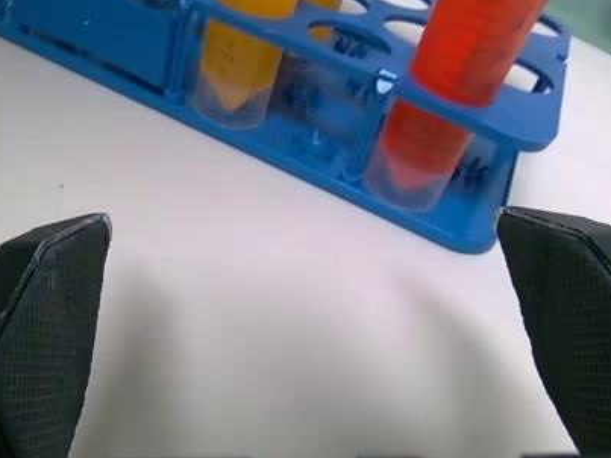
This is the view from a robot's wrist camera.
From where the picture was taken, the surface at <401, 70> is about 18.6 centimetres away.
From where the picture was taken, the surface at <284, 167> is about 20.3 centimetres away.
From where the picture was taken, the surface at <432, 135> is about 18.8 centimetres away.
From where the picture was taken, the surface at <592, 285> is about 7.8 centimetres away.
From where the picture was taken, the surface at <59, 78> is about 20.9 centimetres away.
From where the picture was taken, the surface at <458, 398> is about 14.7 centimetres away.
